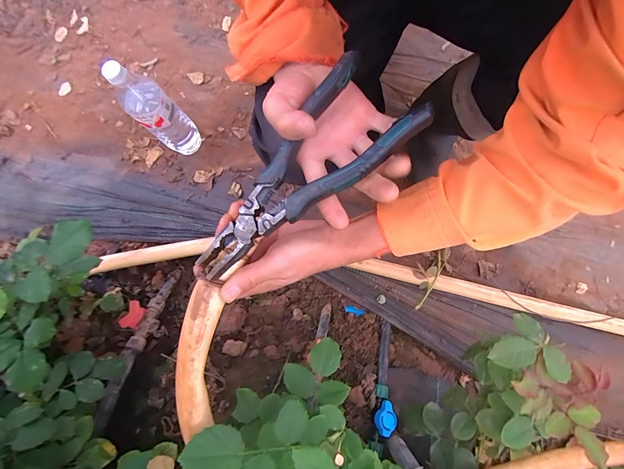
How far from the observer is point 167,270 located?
0.60 m

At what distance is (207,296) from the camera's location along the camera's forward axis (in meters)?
0.27

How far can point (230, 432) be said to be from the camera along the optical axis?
0.27m

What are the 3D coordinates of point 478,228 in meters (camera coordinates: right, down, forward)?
(0.140, -0.005, 0.267)

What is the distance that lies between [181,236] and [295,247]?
40.6 cm

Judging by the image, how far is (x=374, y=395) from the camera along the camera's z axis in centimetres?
50.7

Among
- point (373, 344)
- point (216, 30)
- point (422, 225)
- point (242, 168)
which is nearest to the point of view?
point (422, 225)

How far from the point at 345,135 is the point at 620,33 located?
179 mm

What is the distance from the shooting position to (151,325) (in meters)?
0.51

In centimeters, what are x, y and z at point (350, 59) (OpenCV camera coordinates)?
(3.1, -14.4, 26.2)

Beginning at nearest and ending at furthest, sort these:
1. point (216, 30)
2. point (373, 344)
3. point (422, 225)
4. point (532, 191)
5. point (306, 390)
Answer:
1. point (532, 191)
2. point (422, 225)
3. point (306, 390)
4. point (373, 344)
5. point (216, 30)

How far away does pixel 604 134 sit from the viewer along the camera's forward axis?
0.707 ft

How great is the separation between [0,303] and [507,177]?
41.8 centimetres

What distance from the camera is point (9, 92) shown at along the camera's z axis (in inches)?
29.58

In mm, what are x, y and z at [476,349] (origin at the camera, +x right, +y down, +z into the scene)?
(219, 152, 421)

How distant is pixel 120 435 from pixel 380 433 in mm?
369

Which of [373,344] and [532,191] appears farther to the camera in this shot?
[373,344]

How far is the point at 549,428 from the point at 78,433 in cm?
51.1

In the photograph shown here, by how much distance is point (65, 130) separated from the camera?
72.1 centimetres

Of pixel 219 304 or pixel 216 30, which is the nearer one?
pixel 219 304

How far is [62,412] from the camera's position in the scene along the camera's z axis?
363 mm

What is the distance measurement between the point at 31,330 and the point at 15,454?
119 millimetres
